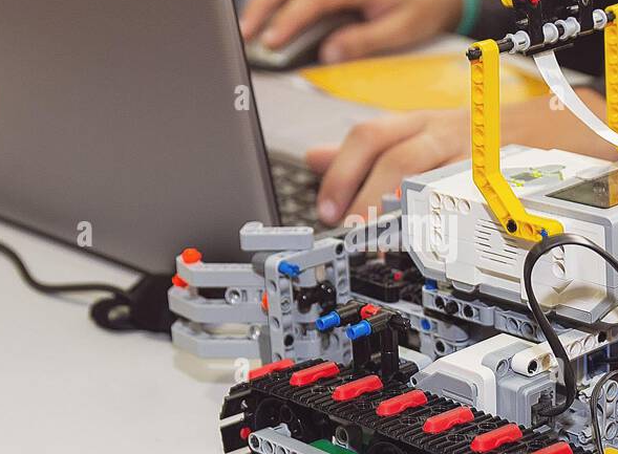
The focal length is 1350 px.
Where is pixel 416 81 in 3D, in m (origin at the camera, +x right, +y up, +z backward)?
(0.11, 0.16, -1.44)

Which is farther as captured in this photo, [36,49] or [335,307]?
[36,49]

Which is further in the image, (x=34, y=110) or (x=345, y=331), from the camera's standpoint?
(x=34, y=110)

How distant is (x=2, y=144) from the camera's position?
1085 millimetres

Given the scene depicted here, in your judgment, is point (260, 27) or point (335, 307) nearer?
point (335, 307)

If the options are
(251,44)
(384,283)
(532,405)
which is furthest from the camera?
(251,44)

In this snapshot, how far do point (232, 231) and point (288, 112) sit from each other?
45cm

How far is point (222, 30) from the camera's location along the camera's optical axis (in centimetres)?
85

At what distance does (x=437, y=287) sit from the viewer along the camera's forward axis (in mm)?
781

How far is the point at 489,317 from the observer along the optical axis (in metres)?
0.75

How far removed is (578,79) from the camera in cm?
135

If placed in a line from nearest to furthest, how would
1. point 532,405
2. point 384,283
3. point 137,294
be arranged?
point 532,405 → point 384,283 → point 137,294

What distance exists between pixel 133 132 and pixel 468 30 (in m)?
0.73

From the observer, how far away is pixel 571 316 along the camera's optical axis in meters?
0.70

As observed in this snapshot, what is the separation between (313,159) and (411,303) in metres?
0.36

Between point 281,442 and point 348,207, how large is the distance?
14.8 inches

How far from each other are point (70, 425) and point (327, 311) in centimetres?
18

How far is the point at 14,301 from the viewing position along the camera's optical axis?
103cm

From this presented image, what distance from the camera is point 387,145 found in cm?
107

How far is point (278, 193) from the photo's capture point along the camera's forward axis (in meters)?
1.16

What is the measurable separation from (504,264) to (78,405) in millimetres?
311

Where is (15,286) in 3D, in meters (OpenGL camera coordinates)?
(-0.22, -0.05, -1.05)

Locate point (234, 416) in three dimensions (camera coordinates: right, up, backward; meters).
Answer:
(-0.04, -0.11, -0.78)
